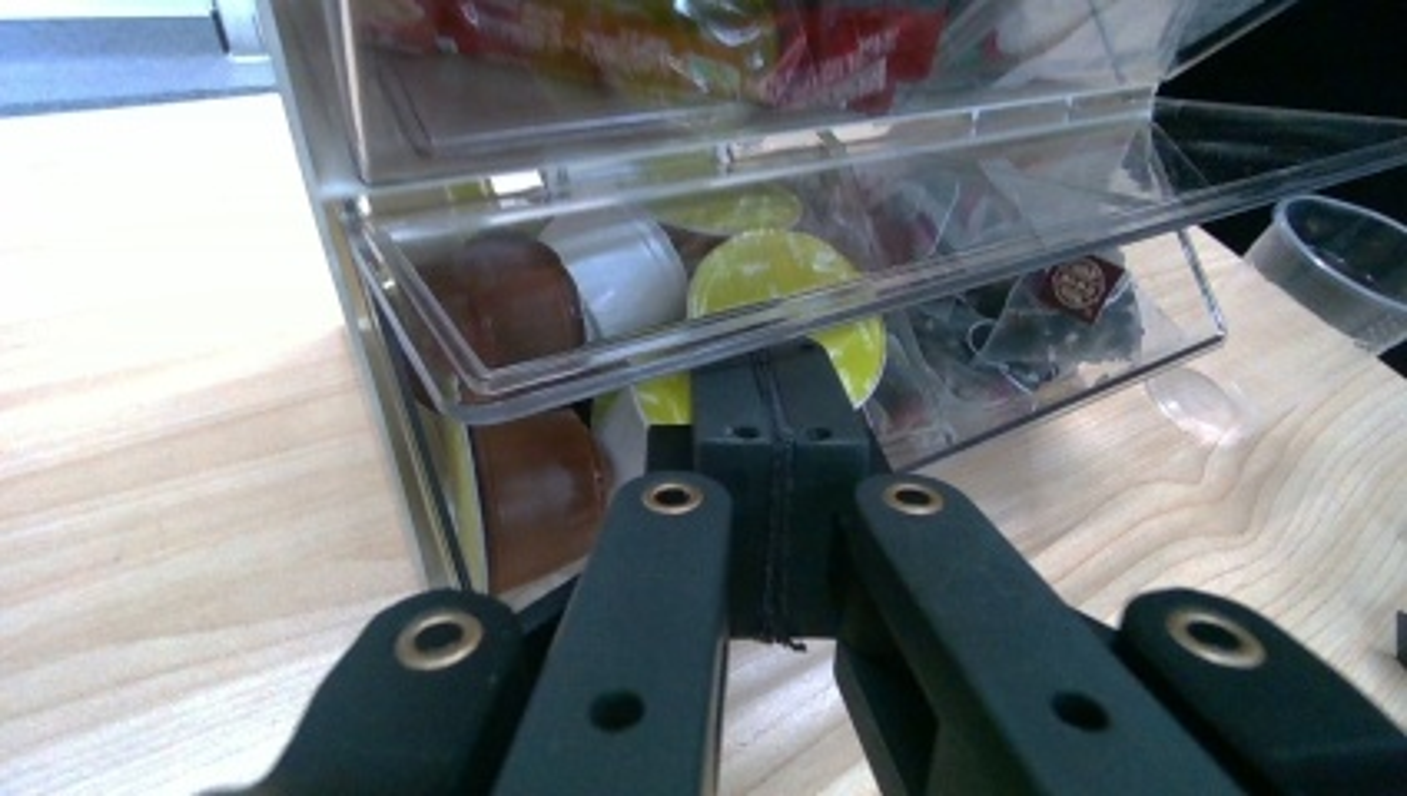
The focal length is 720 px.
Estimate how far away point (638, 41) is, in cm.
14.9
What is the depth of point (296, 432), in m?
0.244
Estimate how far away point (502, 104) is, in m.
0.149
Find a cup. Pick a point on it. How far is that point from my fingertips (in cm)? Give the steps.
Where the fingertips would meet: pixel (735, 367), depth ≈ 10.8 cm
Cup: pixel (612, 243), depth ≈ 19.3 cm
Ahead = object depth - fingertip depth = 19.3 - 10.8 = 8.5 cm
Right of the fingertips ≈ -2.9 cm
Down from the fingertips ≈ -3.7 cm
Distance = √(ahead² + right² + down²) = √(8.5² + (-2.9)² + (-3.7)²) = 9.7 cm
